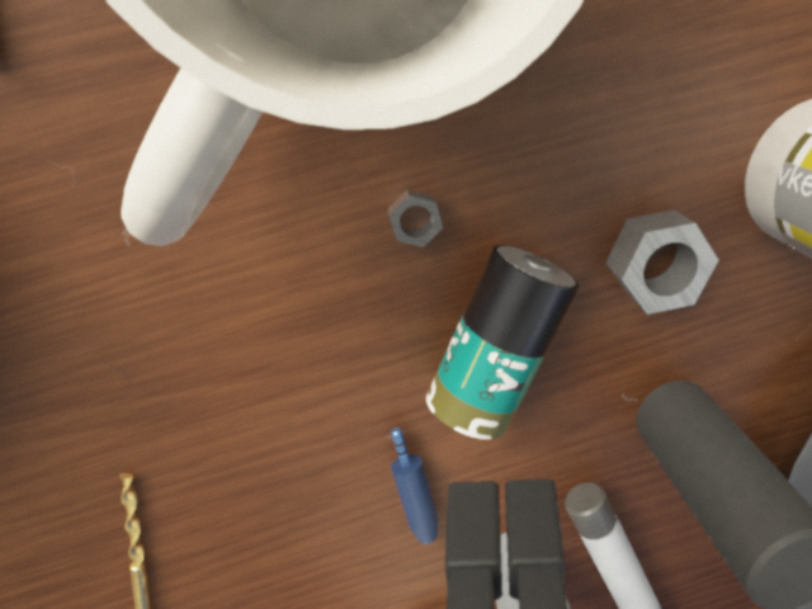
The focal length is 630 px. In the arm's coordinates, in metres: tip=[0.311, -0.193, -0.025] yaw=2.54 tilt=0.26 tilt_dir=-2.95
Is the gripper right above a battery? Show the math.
Battery: pixel (500, 341)
Where the gripper would land: (459, 357)
Offset right in the image ≈ 0.010 m
Offset up in the image ≈ 0.006 m
Image right, in the arm's axes = (cos(yaw), sin(yaw)) = (cos(2.54), sin(2.54)) = (-0.824, 0.566)
Image up, in the arm's axes = (-sin(yaw), cos(yaw)) = (-0.566, -0.824)
Move = offset right · image right + offset up · image up = 0.010 · (-0.824, 0.566) + 0.006 · (-0.566, -0.824) = (-0.012, 0.001) m
Target = tip + move = (0.311, -0.193) + (-0.012, 0.001) = (0.299, -0.192) m
Distance to move = √((-0.012)² + 0.001²) = 0.012 m
Lined up (within 0.02 m)? 0.012 < 0.02, so yes
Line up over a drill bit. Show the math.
Drill bit: pixel (136, 544)
Where the gripper would land: (459, 357)
Offset right in the image ≈ -0.104 m
Offset up in the image ≈ -0.062 m
Image right, in the arm's axes = (cos(yaw), sin(yaw)) = (cos(2.54), sin(2.54)) = (-0.824, 0.566)
Image up, in the arm's axes = (-sin(yaw), cos(yaw)) = (-0.566, -0.824)
Move = offset right · image right + offset up · image up = -0.104 · (-0.824, 0.566) + (-0.062) · (-0.566, -0.824) = (0.121, -0.008) m
Target = tip + move = (0.311, -0.193) + (0.121, -0.008) = (0.432, -0.201) m
Distance to move = √(0.121² + (-0.008)²) = 0.121 m
Lined up already (within 0.02 m)? 0.121 ≥ 0.02, so no
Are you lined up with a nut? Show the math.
Nut: pixel (423, 232)
Where the gripper would land: (459, 357)
Offset right in the image ≈ -0.006 m
Offset up in the image ≈ 0.032 m
Image right, in the arm's axes = (cos(yaw), sin(yaw)) = (cos(2.54), sin(2.54)) = (-0.824, 0.566)
Image up, in the arm's axes = (-sin(yaw), cos(yaw)) = (-0.566, -0.824)
Move = offset right · image right + offset up · image up = -0.006 · (-0.824, 0.566) + 0.032 · (-0.566, -0.824) = (-0.013, -0.030) m
Target = tip + move = (0.311, -0.193) + (-0.013, -0.030) = (0.298, -0.223) m
Distance to move = √((-0.013)² + (-0.030)²) = 0.033 m
Lined up (within 0.02 m)? 0.033 ≥ 0.02, so no
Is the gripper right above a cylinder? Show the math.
Cylinder: pixel (740, 499)
Where the gripper would land: (459, 357)
Offset right in the image ≈ 0.067 m
Offset up in the image ≈ -0.033 m
Image right, in the arm's axes = (cos(yaw), sin(yaw)) = (cos(2.54), sin(2.54)) = (-0.824, 0.566)
Image up, in the arm's axes = (-sin(yaw), cos(yaw)) = (-0.566, -0.824)
Move = offset right · image right + offset up · image up = 0.067 · (-0.824, 0.566) + (-0.033) · (-0.566, -0.824) = (-0.037, 0.065) m
Target = tip + move = (0.311, -0.193) + (-0.037, 0.065) = (0.274, -0.128) m
Distance to move = √((-0.037)² + 0.065²) = 0.075 m
Lined up (within 0.02 m)? 0.075 ≥ 0.02, so no
